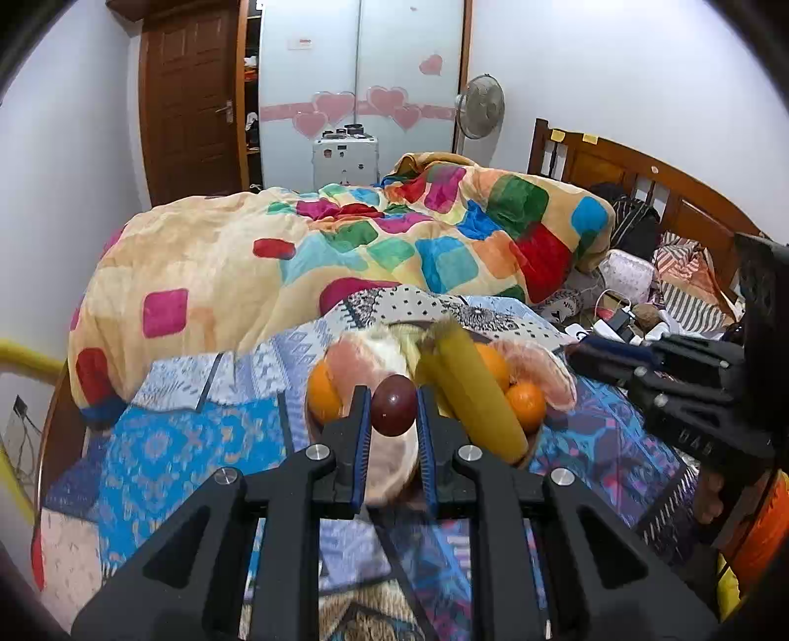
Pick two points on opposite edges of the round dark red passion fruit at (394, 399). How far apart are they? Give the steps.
True size ≈ 2.6 cm
Edge pixels: (394, 374), (394, 437)
Size in pixels = 437 − 374 = 63 px
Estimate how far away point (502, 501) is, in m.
0.059
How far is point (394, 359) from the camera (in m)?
0.188
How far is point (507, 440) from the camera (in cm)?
17.9
